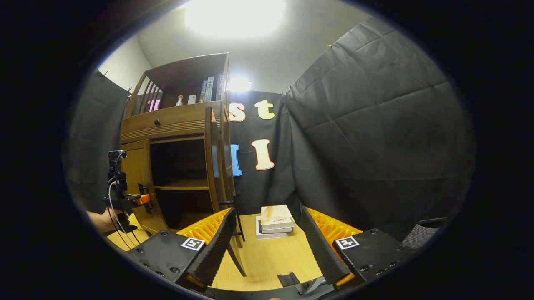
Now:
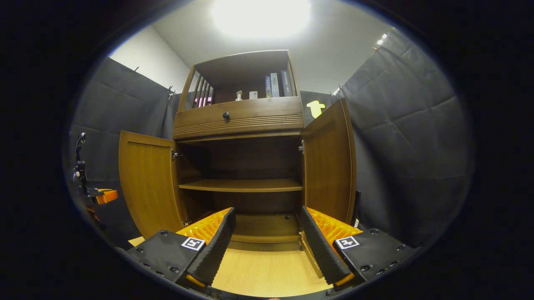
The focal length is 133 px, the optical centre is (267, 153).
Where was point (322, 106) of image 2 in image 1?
[270, 106]
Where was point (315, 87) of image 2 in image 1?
[270, 87]
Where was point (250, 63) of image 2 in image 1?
[192, 67]
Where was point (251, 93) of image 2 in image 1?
[190, 97]
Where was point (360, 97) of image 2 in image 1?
[306, 96]
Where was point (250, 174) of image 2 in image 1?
[190, 175]
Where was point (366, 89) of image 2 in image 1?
[313, 88]
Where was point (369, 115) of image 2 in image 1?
[312, 114]
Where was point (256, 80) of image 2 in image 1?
[199, 82]
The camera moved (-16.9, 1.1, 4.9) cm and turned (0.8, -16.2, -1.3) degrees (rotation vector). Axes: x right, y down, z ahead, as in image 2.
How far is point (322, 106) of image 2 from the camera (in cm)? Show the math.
In image 1: (270, 106)
Lens distortion: too large to triangulate
Depth ≈ 131.6 cm
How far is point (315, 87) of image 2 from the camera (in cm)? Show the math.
In image 1: (270, 87)
Lens distortion: too large to triangulate
Depth ≈ 143.5 cm
